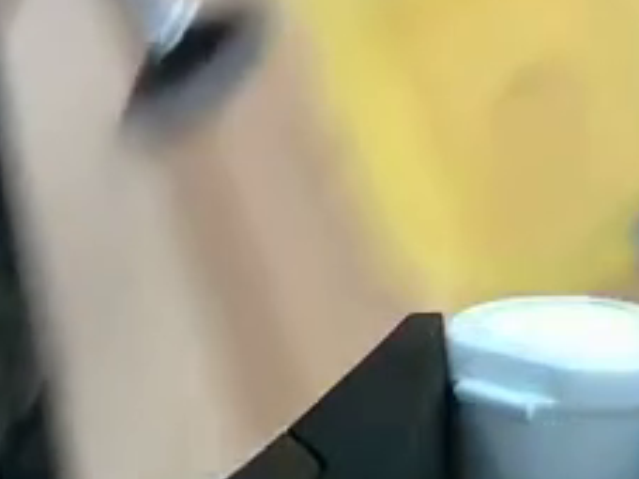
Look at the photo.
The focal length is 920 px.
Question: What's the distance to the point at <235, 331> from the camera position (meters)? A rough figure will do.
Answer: 0.35 m from the camera.

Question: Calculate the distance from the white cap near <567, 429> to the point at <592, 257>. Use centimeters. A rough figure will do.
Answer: 21 cm or so.

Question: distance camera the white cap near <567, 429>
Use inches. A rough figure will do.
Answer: Close to 3 in.

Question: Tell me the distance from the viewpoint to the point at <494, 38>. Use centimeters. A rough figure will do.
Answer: About 34 cm.

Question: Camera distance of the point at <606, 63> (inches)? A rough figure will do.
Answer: 12 in or so.

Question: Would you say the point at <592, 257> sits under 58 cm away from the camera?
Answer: Yep

